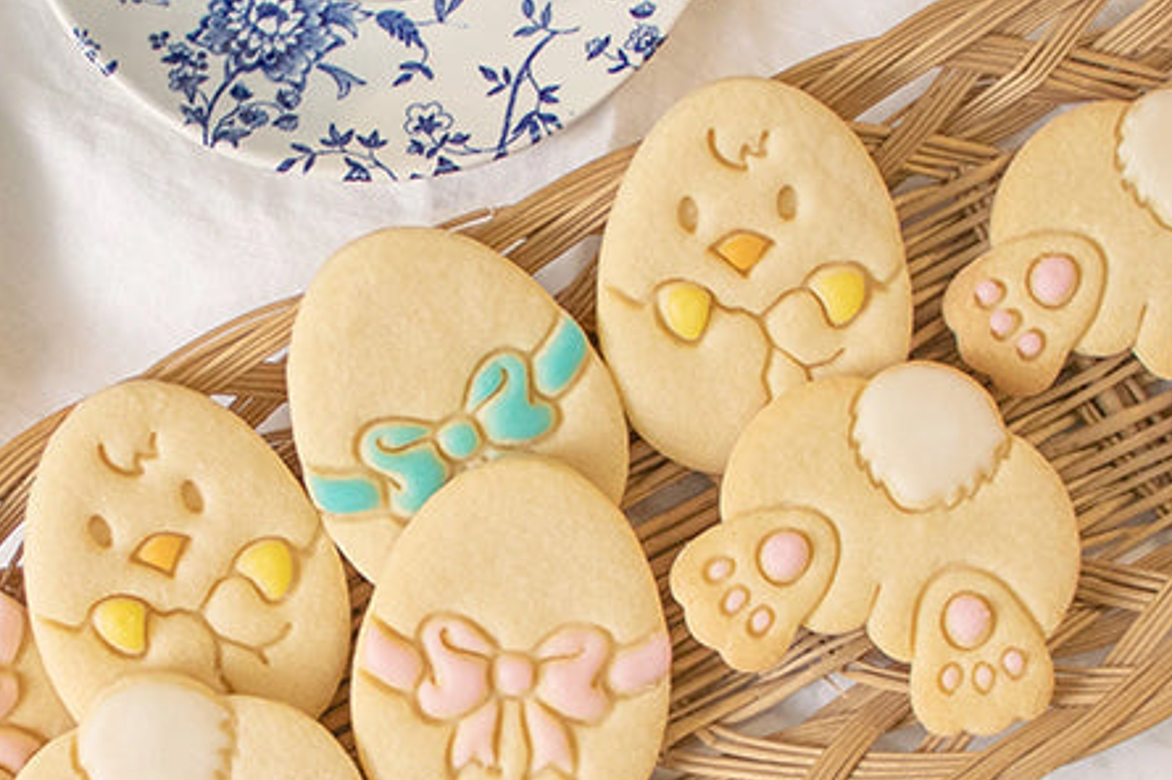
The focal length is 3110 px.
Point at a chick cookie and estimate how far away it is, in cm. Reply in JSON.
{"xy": [746, 264], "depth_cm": 59.7}
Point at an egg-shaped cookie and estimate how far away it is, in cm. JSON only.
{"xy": [514, 662], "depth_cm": 59.0}
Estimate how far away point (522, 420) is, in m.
0.595
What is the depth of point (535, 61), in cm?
63.3
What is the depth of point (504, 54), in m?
0.635
